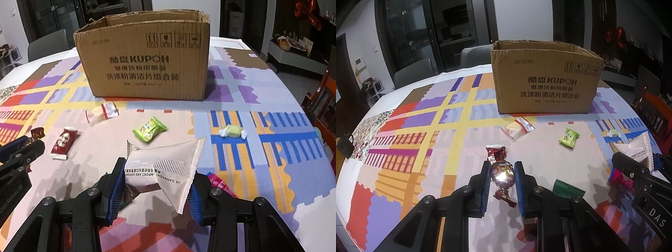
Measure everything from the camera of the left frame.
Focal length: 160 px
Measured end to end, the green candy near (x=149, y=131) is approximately 43 mm.
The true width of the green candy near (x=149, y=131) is 26 mm.
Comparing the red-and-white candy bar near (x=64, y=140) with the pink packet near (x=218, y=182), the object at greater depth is the red-and-white candy bar.
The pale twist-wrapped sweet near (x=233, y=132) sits 225 mm from the camera.
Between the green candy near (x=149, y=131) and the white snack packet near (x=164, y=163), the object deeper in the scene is the green candy.
